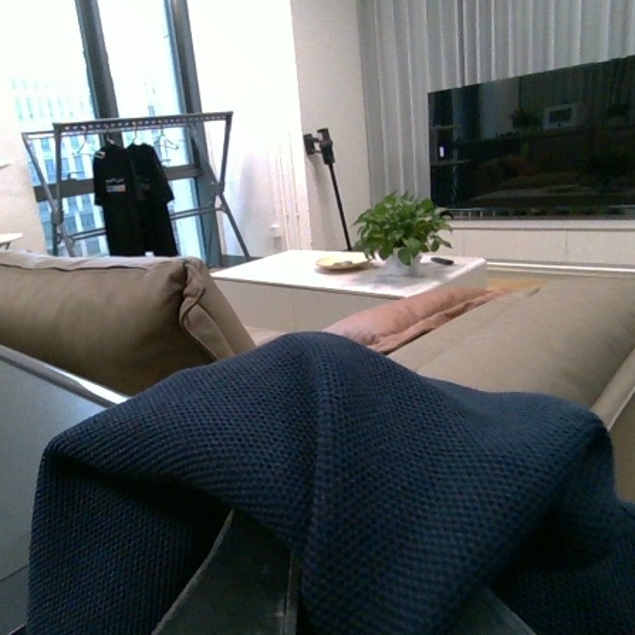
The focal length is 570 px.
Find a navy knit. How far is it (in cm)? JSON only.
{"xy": [388, 458], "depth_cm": 6.9}
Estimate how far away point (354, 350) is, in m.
0.086
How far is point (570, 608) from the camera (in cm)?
8.4
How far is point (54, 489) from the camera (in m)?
0.090
